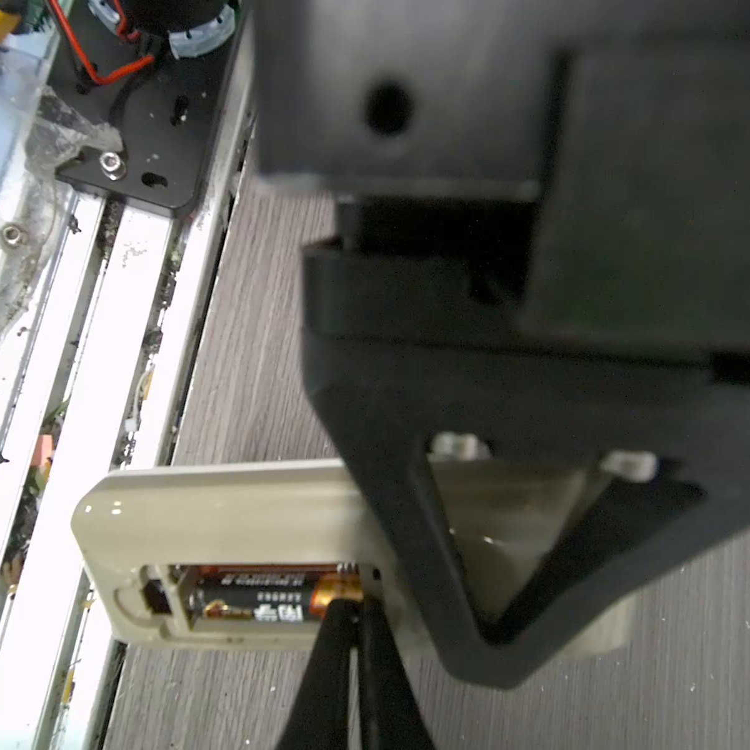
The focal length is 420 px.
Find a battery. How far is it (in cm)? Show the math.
Position in the image: (240, 592)
Edge pixels: (188, 594), (362, 593)
Size in the image = √((362 - 188)² + (594 - 593)²) = 174 px
True size ≈ 4.4 cm
Depth = focal length × true size / size in the image = 420 × 4.4 / 174 = 10.6 cm
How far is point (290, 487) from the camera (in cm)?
9.1
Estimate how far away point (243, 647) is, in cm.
10.5
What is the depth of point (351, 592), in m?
0.096
